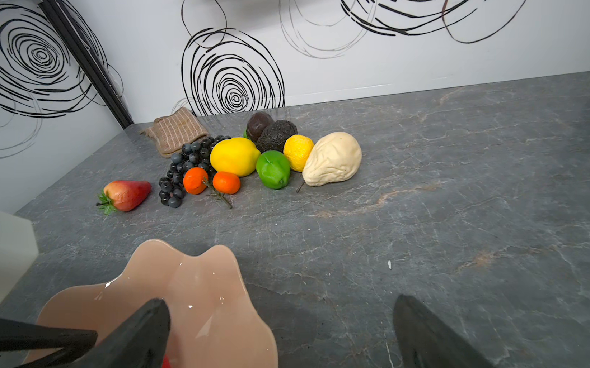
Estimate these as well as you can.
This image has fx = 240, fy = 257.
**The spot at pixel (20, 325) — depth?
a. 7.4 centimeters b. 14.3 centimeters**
b

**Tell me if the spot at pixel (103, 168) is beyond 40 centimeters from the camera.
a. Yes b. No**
a

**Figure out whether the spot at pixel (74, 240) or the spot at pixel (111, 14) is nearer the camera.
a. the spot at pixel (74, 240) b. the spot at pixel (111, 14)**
a

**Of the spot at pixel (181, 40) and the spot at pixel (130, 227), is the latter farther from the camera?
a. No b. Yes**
a

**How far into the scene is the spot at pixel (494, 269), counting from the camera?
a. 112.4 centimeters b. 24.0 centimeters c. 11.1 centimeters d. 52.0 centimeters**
b

